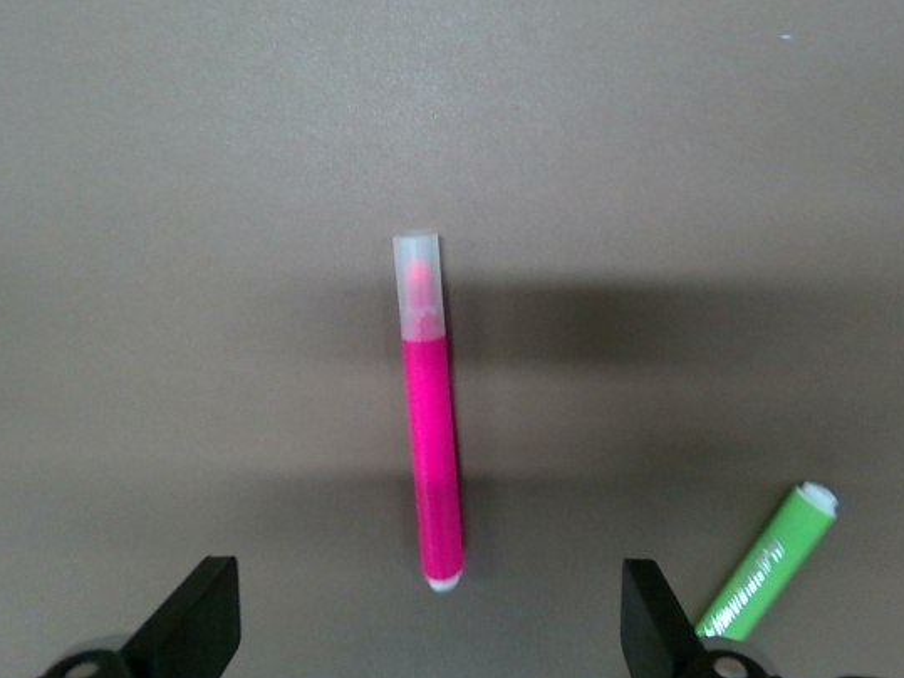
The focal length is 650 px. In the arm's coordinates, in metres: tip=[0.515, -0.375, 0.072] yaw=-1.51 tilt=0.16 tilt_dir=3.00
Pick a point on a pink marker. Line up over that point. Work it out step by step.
Pink marker: pixel (435, 432)
Spot straight below the gripper: (450, 453)
Gap right in the picture ≈ -0.005 m
Gap up in the picture ≈ 0.008 m
Picture right, in the arm's axes = (cos(yaw), sin(yaw)) = (cos(-1.51), sin(-1.51)) = (0.061, -0.998)
Picture up, in the arm's axes = (-sin(yaw), cos(yaw)) = (0.998, 0.061)
Move = gap right × picture right + gap up × picture up = -0.005 × (0.061, -0.998) + 0.008 × (0.998, 0.061) = (0.008, 0.005) m
Target = tip + move = (0.515, -0.375) + (0.008, 0.005) = (0.523, -0.370) m
Length of the move = √(0.008² + 0.005²) = 0.009 m
Lined up before moving (within 0.02 m)? 0.009 < 0.02, so yes
